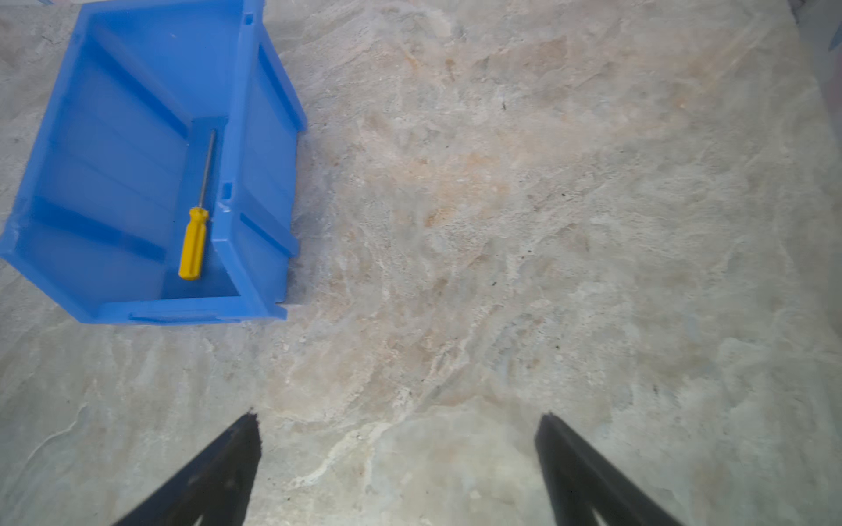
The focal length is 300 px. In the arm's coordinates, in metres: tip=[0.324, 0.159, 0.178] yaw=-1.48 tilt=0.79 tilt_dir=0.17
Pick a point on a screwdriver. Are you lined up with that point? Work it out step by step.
Screwdriver: at (197, 227)
Where the gripper would land if lowered straight down: (417, 389)
Gap right in the picture ≈ -0.205 m
Gap up in the picture ≈ 0.136 m
Picture right, in the arm's axes = (cos(yaw), sin(yaw)) = (cos(-1.48), sin(-1.48)) = (0.091, -0.996)
Picture up, in the arm's axes = (-sin(yaw), cos(yaw)) = (0.996, 0.091)
Move = gap right × picture right + gap up × picture up = -0.205 × (0.091, -0.996) + 0.136 × (0.996, 0.091) = (0.117, 0.217) m
Goal = tip + move = (0.324, 0.159) + (0.117, 0.217) = (0.441, 0.376) m
Distance to move = √(0.117² + 0.217²) = 0.247 m
Lined up (within 0.02 m)? 0.247 ≥ 0.02, so no
